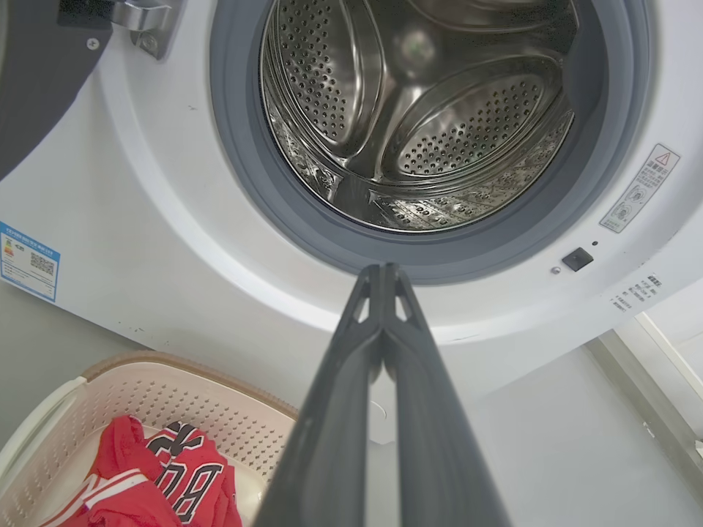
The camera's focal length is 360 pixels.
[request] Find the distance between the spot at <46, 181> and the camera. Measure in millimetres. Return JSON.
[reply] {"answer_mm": 363}
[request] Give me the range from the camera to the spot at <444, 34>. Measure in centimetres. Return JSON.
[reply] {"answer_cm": 56.0}
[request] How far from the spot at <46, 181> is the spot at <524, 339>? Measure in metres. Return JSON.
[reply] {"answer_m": 0.518}
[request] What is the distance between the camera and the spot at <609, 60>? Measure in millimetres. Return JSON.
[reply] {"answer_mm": 231}
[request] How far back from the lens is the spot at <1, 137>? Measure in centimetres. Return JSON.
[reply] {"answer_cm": 23.6}
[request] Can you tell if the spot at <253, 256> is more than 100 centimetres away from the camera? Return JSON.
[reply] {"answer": false}
